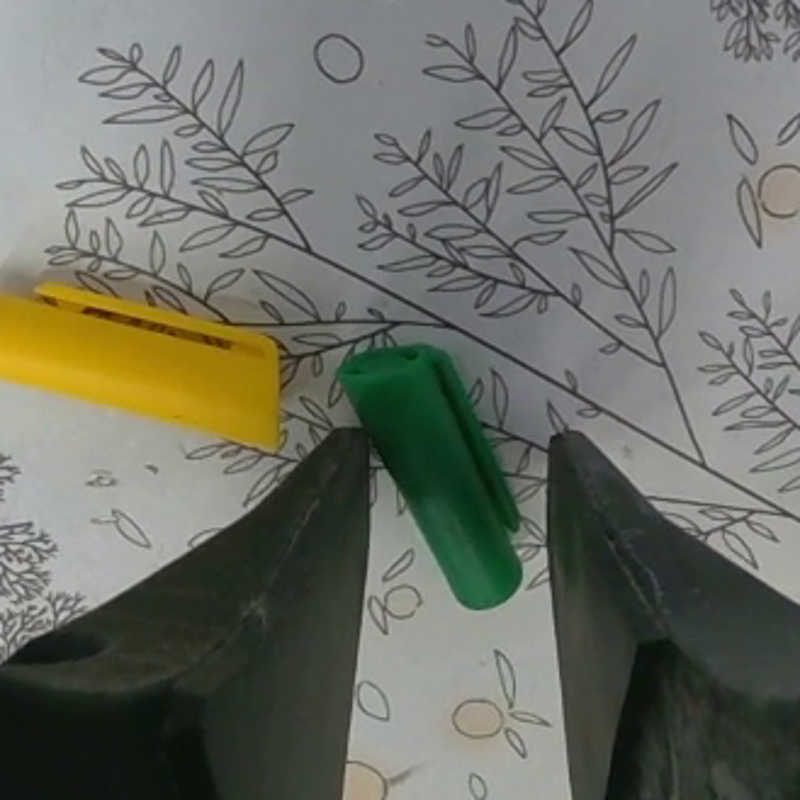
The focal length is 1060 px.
If a card slides sideways across the lens and the green cap near [419, 421] is still visible after the yellow cap near [132, 356] is hidden, which side did the card come from, right or left?
left

If the green cap near [419, 421] got shoved away from the yellow cap near [132, 356], would it move to the right from the camera's view?
yes

